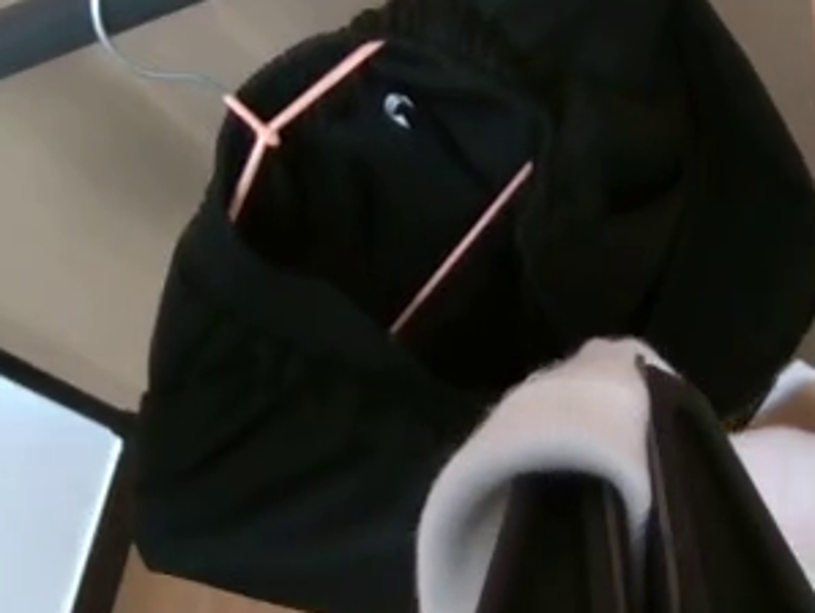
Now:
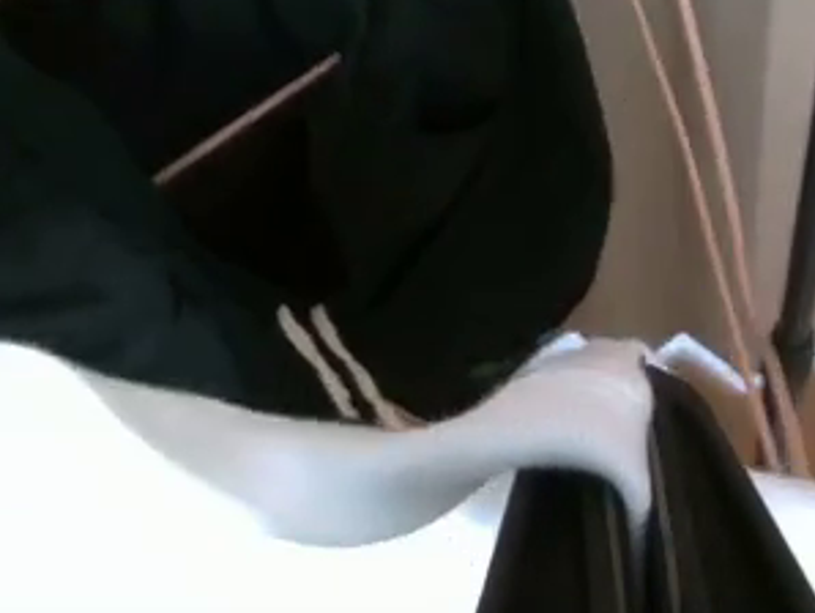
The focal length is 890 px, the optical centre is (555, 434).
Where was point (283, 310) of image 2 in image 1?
hidden
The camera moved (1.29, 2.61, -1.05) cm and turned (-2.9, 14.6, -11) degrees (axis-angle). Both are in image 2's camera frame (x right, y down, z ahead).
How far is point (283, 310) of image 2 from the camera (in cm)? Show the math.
In image 1: hidden, so can't triangulate
Estimated depth ≈ 52.6 cm
